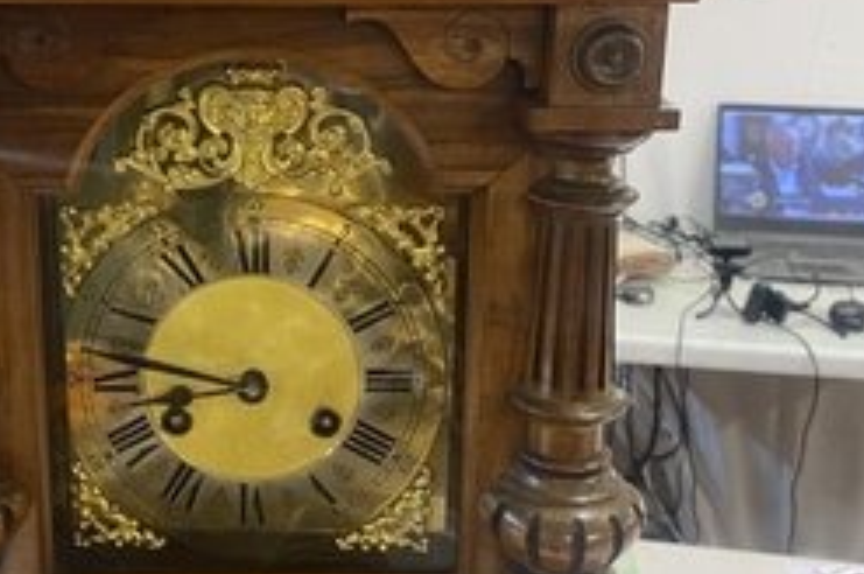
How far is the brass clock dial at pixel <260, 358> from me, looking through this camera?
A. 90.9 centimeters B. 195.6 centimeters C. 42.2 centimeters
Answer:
A
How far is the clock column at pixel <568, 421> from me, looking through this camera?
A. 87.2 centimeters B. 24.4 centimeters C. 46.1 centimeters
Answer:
A
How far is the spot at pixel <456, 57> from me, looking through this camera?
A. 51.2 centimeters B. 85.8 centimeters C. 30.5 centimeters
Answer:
B
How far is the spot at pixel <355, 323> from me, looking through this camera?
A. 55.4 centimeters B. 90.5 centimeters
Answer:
B
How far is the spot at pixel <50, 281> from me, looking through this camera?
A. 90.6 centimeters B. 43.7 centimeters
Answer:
A
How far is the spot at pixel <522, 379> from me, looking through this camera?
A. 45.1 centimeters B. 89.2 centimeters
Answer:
B
